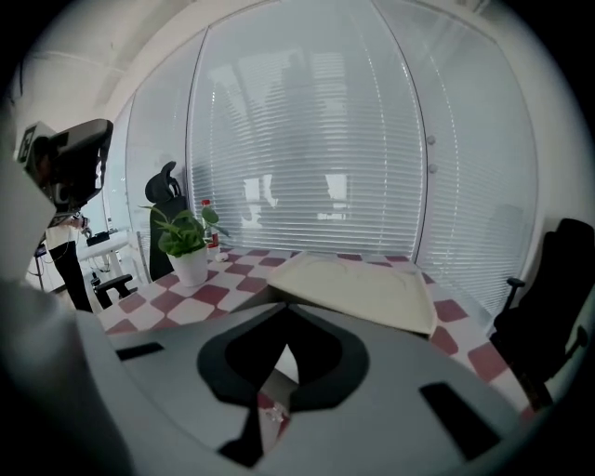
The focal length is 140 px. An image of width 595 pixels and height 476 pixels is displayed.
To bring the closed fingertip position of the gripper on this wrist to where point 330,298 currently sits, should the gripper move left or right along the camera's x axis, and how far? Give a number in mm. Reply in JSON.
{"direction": "right", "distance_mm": 62}

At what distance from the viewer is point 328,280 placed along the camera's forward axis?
0.225 m

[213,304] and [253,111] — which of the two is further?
[253,111]

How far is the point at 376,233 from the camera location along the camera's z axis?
1.613 feet

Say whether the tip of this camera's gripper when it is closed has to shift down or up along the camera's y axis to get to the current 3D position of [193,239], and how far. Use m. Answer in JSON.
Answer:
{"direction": "up", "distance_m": 0.051}

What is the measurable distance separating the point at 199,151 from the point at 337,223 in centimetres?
76.1

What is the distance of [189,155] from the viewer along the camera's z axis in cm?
59.3

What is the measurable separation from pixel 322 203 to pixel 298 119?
1.125 feet

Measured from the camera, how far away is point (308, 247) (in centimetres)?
57.5

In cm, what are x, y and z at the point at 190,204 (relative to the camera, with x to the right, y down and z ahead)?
(-54.9, -18.9, 66.0)

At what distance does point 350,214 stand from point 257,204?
0.381 metres

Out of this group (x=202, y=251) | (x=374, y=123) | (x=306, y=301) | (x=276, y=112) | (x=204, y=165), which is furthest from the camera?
(x=204, y=165)

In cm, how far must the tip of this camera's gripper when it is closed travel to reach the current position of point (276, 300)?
16.7

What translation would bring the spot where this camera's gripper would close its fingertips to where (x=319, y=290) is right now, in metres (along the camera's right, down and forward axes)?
(0.050, 0.025, 0.095)

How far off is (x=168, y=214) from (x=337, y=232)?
27.59 inches

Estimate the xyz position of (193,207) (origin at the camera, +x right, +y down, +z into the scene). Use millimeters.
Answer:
(-533, -170, 675)

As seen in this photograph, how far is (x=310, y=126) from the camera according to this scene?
1.458 feet

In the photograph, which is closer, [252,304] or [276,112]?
[252,304]

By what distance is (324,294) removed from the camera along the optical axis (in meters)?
0.193

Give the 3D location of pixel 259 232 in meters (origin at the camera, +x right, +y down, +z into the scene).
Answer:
(-0.138, -0.026, 0.616)

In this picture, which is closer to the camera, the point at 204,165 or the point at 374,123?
the point at 374,123

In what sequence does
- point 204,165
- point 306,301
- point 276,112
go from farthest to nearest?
point 204,165 > point 276,112 > point 306,301

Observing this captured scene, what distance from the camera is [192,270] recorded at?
12.23 inches

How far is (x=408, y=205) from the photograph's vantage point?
430mm

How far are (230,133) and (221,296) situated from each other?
0.660 meters

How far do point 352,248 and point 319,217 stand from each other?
0.184 metres

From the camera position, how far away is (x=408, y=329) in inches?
4.50
